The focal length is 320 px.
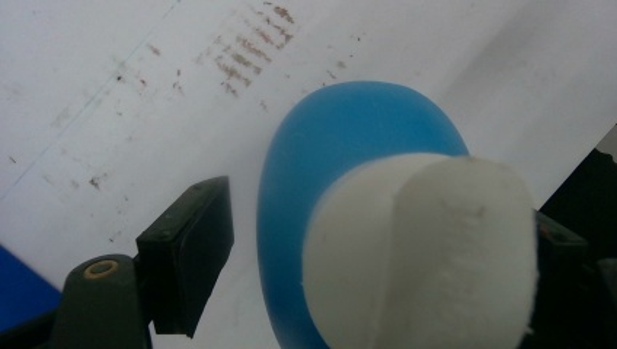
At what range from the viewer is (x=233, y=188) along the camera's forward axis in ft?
0.746

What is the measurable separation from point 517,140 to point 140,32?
284mm

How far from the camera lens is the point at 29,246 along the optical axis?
0.222m

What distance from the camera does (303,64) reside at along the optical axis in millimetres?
226

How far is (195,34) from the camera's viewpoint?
0.729 feet

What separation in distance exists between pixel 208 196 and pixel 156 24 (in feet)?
0.635

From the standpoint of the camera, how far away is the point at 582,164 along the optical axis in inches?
9.69

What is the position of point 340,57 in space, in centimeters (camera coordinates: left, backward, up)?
(-2.2, -22.6, 8.4)

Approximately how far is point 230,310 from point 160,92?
0.165m

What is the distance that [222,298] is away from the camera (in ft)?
0.755

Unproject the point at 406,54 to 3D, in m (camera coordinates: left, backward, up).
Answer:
(-0.071, -0.228, 0.087)

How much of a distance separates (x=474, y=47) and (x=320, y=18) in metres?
0.115

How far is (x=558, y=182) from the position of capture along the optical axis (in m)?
0.237

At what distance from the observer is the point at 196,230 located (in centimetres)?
7.4
